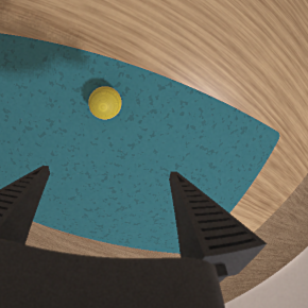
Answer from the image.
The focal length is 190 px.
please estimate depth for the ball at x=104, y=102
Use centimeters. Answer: It's 21.3 centimeters away.
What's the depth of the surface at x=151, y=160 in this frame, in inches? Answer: It's about 12.2 inches away.
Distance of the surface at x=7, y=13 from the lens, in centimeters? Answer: 16.0 centimeters, roughly.
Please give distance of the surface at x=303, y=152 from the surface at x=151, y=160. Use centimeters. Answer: My estimate is 36.2 centimeters.
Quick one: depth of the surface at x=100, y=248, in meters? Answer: That's 1.648 meters.
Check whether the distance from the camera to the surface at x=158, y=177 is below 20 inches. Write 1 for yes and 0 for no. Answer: 1
